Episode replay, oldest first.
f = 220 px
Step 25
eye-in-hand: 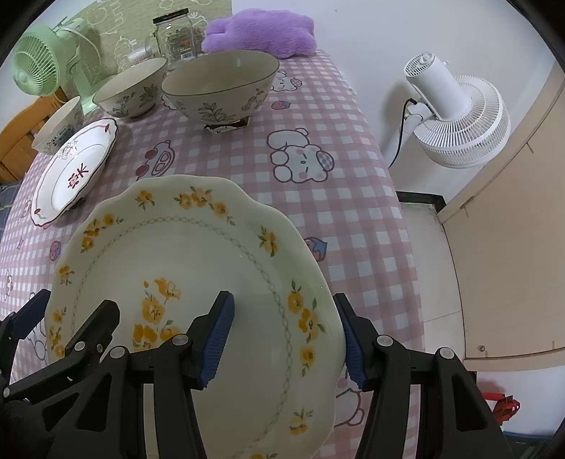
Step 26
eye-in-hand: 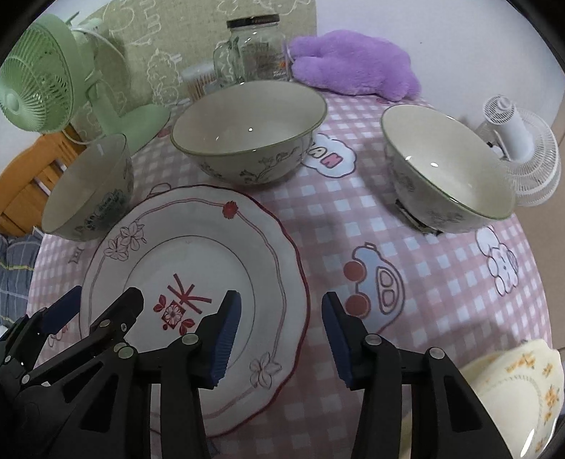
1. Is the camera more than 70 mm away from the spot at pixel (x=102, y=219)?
yes
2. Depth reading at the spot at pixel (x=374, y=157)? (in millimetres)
215 mm
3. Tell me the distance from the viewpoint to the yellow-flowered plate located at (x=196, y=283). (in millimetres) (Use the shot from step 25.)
128 mm
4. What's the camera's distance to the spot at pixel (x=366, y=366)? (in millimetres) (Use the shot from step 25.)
65 mm
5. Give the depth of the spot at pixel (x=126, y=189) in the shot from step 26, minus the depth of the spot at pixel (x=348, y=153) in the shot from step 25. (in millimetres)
-56 mm
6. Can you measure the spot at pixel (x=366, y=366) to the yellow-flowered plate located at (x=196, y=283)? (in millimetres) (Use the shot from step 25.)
107 mm
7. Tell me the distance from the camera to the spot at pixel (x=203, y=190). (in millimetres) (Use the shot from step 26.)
160 mm
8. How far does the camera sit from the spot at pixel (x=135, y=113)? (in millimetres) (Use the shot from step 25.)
235 mm
